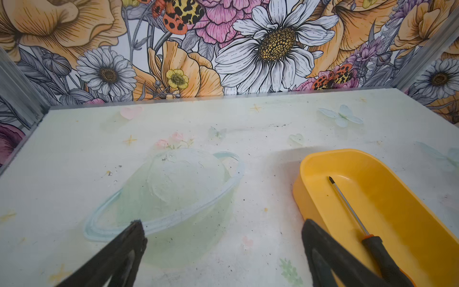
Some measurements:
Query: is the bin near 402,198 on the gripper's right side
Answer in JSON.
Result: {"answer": true}
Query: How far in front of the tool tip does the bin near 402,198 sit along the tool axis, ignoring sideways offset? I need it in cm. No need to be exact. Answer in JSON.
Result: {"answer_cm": 12}
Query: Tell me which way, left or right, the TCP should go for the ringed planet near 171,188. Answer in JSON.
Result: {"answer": "left"}
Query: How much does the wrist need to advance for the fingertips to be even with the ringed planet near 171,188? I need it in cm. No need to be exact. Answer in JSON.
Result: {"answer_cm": 16}
